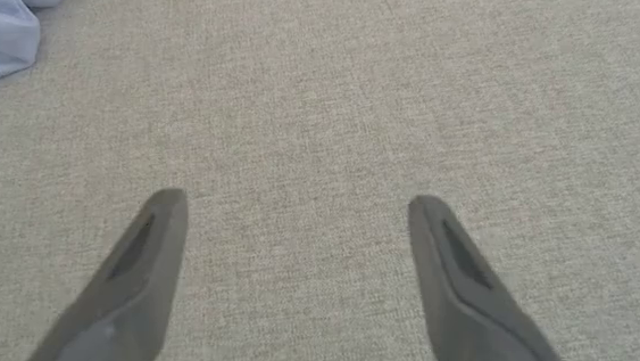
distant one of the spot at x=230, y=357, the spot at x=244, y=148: spot at x=244, y=148
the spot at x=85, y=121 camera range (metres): 0.243
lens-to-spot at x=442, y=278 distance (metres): 0.091
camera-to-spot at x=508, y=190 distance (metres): 0.203
